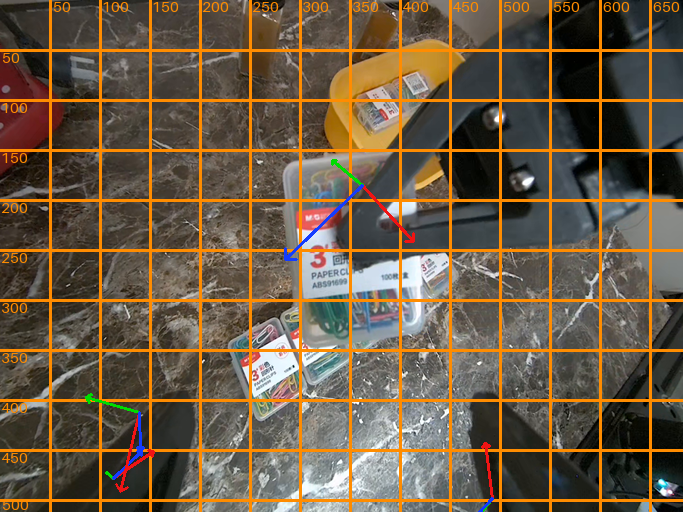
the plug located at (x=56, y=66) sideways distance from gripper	Left by 25.6 cm
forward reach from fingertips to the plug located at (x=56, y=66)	26.9 cm
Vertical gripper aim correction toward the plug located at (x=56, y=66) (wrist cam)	Up
